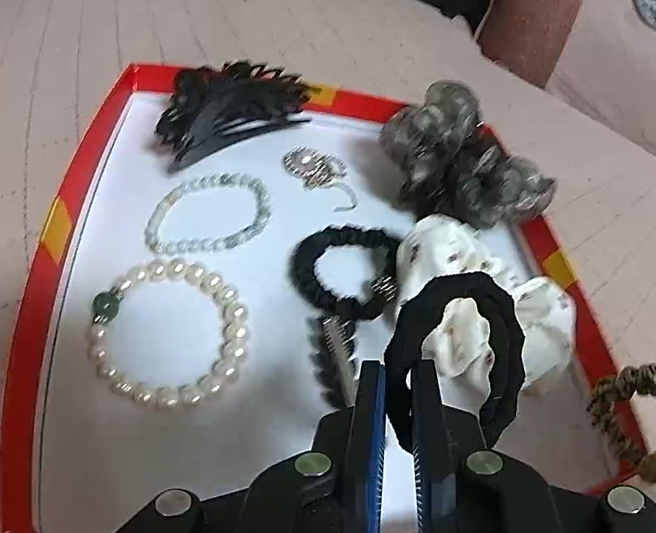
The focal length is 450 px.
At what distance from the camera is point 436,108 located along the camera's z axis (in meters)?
0.26

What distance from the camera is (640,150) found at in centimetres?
49.8

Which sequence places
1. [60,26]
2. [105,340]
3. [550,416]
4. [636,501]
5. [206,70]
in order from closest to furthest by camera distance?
[636,501], [105,340], [550,416], [206,70], [60,26]

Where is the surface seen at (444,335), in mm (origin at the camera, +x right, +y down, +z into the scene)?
(51, 31, 193)

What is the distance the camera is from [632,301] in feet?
0.94

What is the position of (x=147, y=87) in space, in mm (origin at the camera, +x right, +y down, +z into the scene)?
(-122, -114, 263)

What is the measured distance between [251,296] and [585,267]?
0.24 metres

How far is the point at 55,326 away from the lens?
0.549 ft

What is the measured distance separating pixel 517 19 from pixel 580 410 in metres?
0.52

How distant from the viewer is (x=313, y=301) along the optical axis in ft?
0.67

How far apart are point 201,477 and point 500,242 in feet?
0.72

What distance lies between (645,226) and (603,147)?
13.7 centimetres

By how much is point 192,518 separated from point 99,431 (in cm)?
10.6

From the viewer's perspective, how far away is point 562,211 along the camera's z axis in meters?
0.33

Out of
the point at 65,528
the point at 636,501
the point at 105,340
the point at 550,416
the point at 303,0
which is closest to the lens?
the point at 636,501

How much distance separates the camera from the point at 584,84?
51.0 cm

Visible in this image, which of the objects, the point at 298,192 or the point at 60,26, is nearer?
the point at 298,192

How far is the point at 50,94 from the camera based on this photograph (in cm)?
25.9

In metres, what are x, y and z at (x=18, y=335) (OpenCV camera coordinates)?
(-0.117, 0.025, 0.139)

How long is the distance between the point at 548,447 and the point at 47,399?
0.22m

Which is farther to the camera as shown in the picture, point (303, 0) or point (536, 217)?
point (303, 0)

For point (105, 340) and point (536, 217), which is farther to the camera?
point (536, 217)

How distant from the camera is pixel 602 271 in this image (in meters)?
0.30
